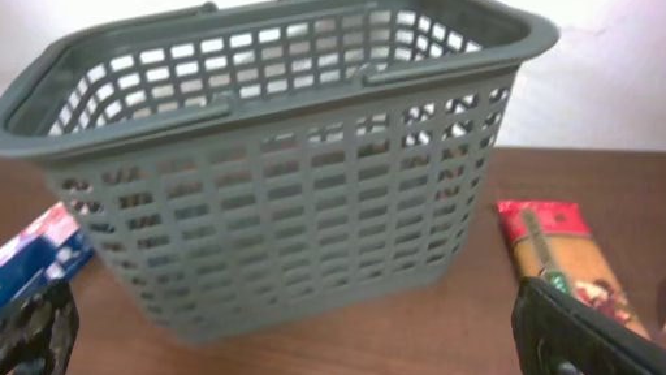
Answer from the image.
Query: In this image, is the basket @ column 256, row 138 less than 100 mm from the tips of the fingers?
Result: no
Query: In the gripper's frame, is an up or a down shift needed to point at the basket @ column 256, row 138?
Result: down
